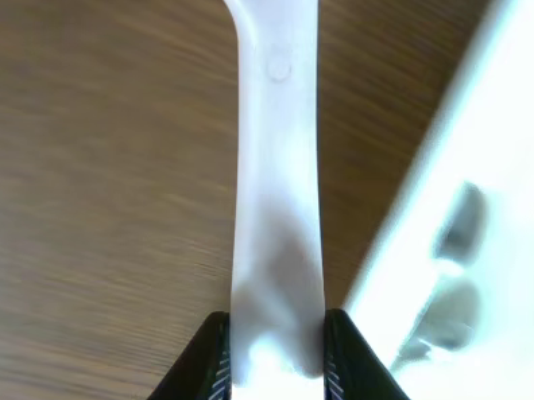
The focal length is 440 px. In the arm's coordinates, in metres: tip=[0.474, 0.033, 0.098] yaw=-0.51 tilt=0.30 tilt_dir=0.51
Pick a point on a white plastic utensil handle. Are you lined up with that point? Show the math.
White plastic utensil handle: at (285, 353)
Where the gripper would land: (278, 333)
Gap right in the image ≈ 0.001 m
Gap up in the image ≈ -0.003 m
Image right, in the arm's axes = (cos(yaw), sin(yaw)) = (cos(-0.51), sin(-0.51)) = (0.873, -0.488)
Image up, in the arm's axes = (-sin(yaw), cos(yaw)) = (0.488, 0.873)
Move = gap right · image right + gap up · image up = 0.001 · (0.873, -0.488) + (-0.003) · (0.488, 0.873) = (-0.001, -0.003) m
New position = tip + move = (0.474, 0.033) + (-0.001, -0.003) = (0.473, 0.030) m
Distance to move = √((-0.001)² + (-0.003)²) = 0.003 m
Lined up (within 0.02 m)? 0.003 < 0.02, so yes
